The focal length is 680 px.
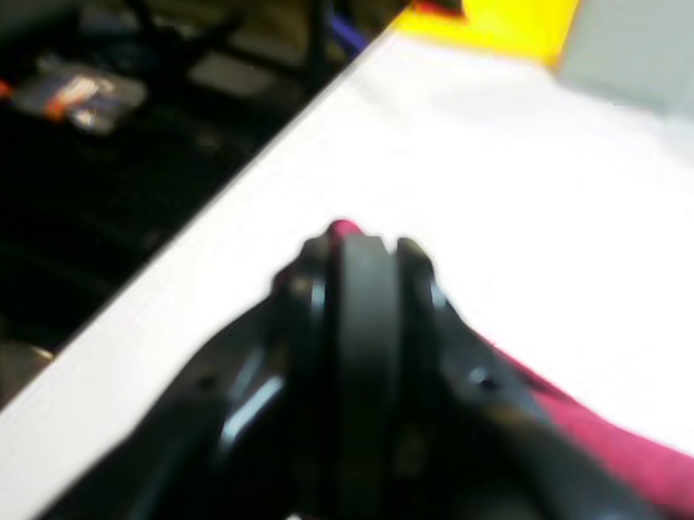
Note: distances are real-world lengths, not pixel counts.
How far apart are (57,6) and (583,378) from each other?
39.4cm

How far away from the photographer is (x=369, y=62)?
2.075ft

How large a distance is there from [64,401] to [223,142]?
631mm

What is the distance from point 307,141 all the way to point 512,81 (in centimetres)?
21.3

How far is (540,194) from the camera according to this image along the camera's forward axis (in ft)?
1.62

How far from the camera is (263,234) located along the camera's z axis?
44.0 cm

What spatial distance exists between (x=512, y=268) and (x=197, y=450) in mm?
377

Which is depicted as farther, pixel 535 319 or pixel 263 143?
pixel 263 143

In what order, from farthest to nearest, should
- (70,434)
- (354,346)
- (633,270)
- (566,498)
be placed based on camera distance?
(633,270), (70,434), (354,346), (566,498)

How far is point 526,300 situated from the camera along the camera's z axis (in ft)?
1.34

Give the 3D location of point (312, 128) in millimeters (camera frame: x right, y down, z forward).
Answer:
(-27, -102, 542)

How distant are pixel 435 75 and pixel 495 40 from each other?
8.3cm

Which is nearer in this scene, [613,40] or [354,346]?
[354,346]

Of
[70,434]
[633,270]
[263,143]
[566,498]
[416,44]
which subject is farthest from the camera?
[263,143]

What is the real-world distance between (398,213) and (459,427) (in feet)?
1.27

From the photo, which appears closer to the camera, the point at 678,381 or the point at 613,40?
the point at 678,381

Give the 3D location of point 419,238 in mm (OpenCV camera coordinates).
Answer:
(48, -13, 448)

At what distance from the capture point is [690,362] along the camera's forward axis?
0.38 m

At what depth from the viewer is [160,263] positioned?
16.26 inches

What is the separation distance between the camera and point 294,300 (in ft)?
0.34

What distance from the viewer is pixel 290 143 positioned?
0.52 metres

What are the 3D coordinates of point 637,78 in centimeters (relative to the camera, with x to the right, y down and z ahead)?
(24.5, -15.1, 58.5)

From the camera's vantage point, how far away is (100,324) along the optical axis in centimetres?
37.3
